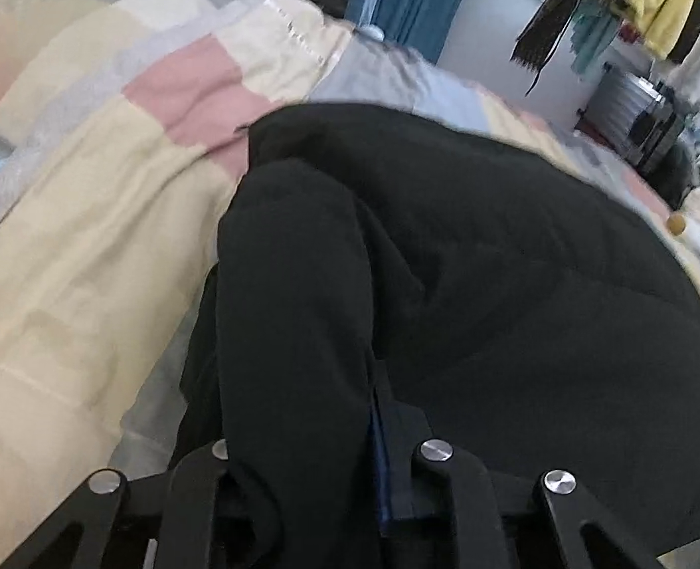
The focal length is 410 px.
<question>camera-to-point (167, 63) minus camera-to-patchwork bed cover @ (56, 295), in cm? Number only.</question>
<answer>13.4</answer>
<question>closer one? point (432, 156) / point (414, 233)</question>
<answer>point (414, 233)</answer>
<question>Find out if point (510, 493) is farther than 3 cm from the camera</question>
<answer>yes</answer>
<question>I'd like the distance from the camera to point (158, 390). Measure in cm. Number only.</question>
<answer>21.7</answer>
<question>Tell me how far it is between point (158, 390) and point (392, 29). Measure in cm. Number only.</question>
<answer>210.2</answer>
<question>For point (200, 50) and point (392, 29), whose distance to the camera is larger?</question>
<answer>point (392, 29)</answer>
